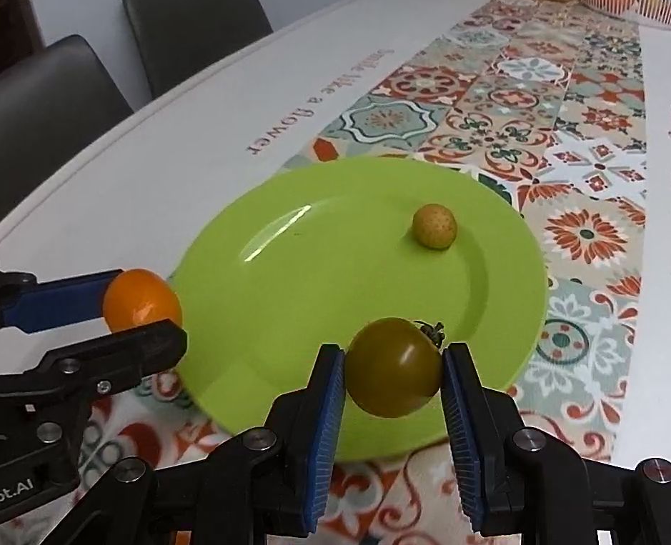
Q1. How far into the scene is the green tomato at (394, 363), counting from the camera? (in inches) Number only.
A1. 4.2

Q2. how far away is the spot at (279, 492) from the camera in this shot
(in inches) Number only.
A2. 2.7

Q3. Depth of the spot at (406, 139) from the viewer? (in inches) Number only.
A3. 14.3

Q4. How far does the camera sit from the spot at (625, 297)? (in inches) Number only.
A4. 8.6

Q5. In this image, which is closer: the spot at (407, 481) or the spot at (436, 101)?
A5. spot at (407, 481)

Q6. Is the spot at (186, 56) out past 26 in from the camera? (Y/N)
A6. Y

